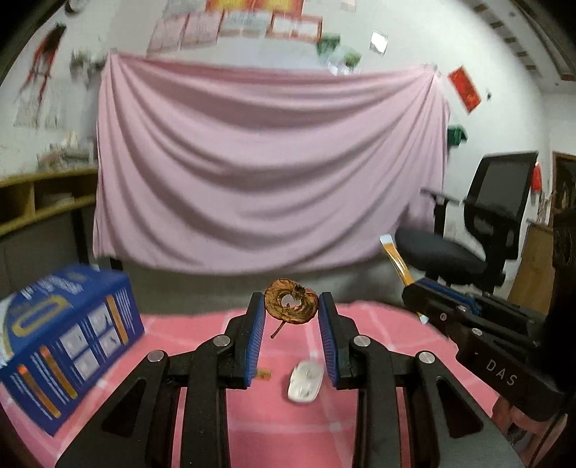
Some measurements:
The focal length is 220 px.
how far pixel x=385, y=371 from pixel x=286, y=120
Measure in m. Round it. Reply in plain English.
The 3D distance between pixel x=385, y=371 and pixel x=286, y=120 comes to 0.98m.
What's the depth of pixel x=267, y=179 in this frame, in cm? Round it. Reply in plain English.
The range from the camera to pixel x=267, y=179 is 90cm.
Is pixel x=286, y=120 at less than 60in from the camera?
yes
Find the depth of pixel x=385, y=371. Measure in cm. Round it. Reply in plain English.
From the viewpoint of this photo, pixel x=385, y=371 is 6cm away.
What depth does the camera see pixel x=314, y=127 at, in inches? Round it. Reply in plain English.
Looking through the camera, pixel x=314, y=127 is about 35in away.
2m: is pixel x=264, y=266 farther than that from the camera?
no
